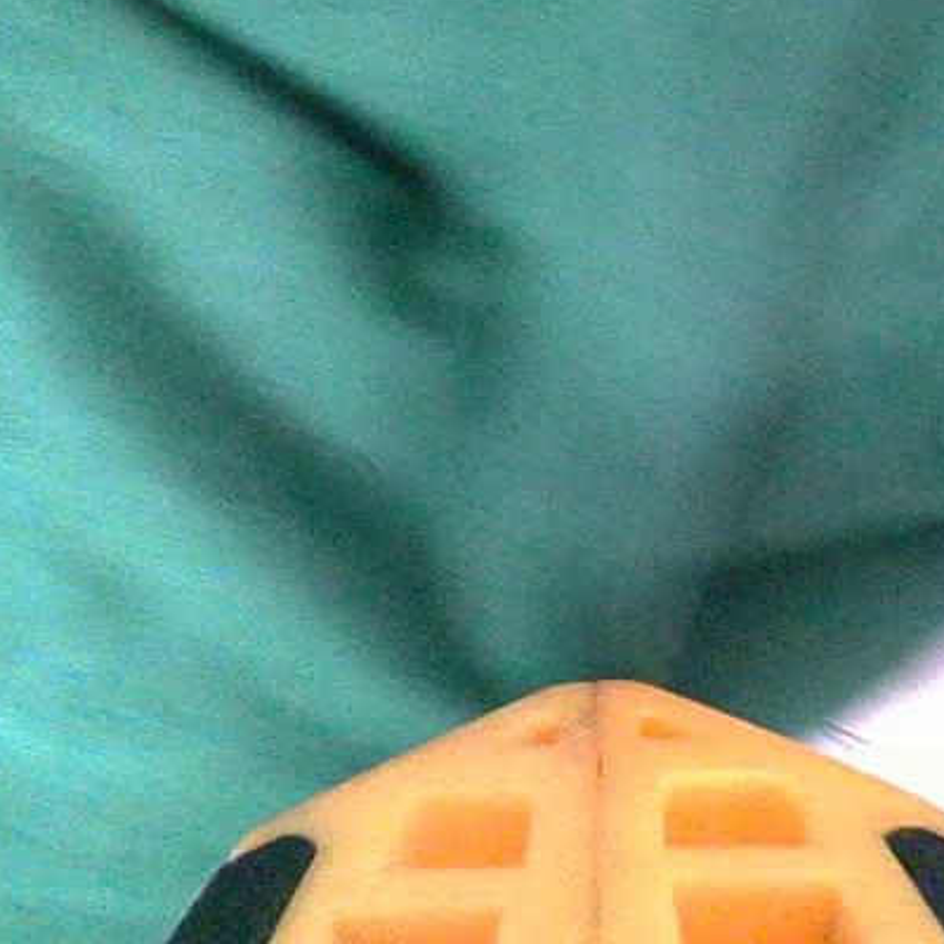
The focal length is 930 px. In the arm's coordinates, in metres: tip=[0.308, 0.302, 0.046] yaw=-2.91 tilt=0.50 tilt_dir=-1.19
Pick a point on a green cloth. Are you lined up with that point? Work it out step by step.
Green cloth: at (706, 175)
Spot straight below the gripper: (610, 665)
Gap right in the image ≈ 0.013 m
Gap up in the image ≈ 0.061 m
Image right, in the arm's axes = (cos(yaw), sin(yaw)) = (cos(-2.91), sin(-2.91)) = (-0.973, -0.230)
Image up, in the arm's axes = (-sin(yaw), cos(yaw)) = (0.230, -0.973)
Move = gap right × image right + gap up × image up = 0.013 × (-0.973, -0.230) + 0.061 × (0.230, -0.973) = (0.001, -0.062) m
Target = tip + move = (0.308, 0.302) + (0.001, -0.062) = (0.309, 0.240) m
Distance to move = √(0.001² + (-0.062)²) = 0.062 m
Lined up (within 0.02 m)? 0.062 ≥ 0.02, so no
